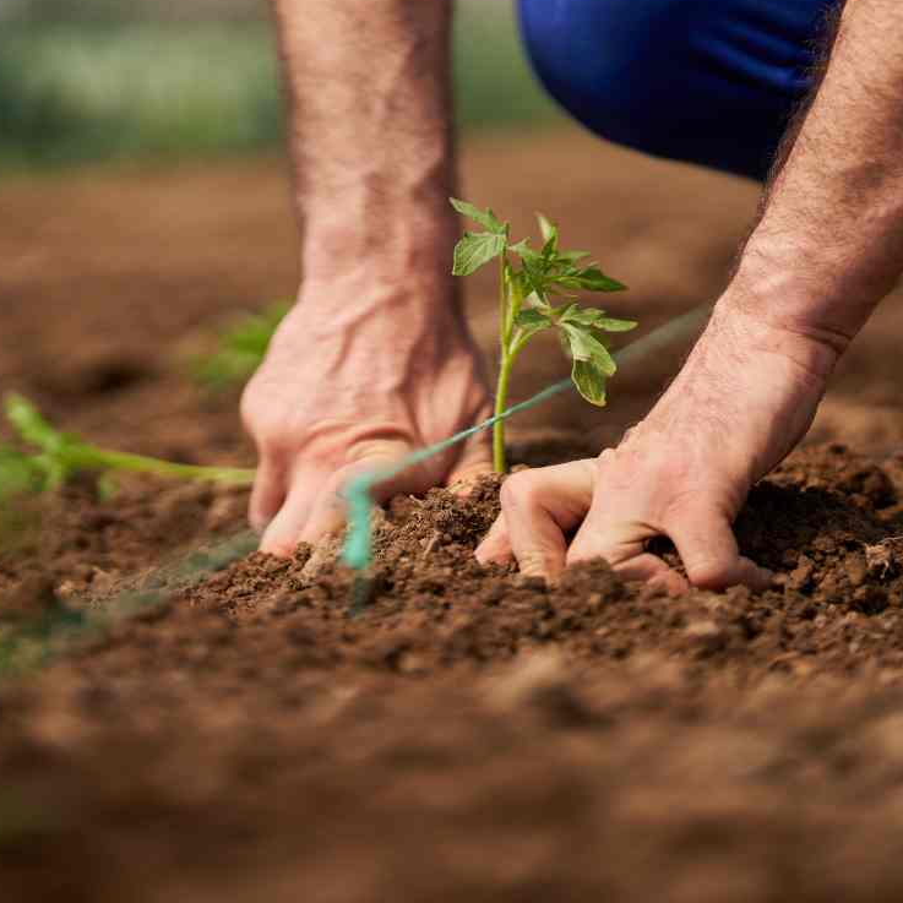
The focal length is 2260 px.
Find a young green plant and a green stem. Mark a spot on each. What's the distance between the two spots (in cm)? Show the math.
Young green plant: at (542, 305), depth ≈ 93.9 cm
Green stem: at (505, 369), depth ≈ 95.4 cm
Difference across the image ≈ 3.0 cm
Depth difference = 95.4 − 93.9 = 1.5 cm
Straight-line distance = √(difference across the image² + depth difference²) = √(3.0² + 1.5²) = 3.4 cm
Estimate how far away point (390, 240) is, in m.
1.044
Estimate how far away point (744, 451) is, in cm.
88.1
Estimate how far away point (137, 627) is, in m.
0.846
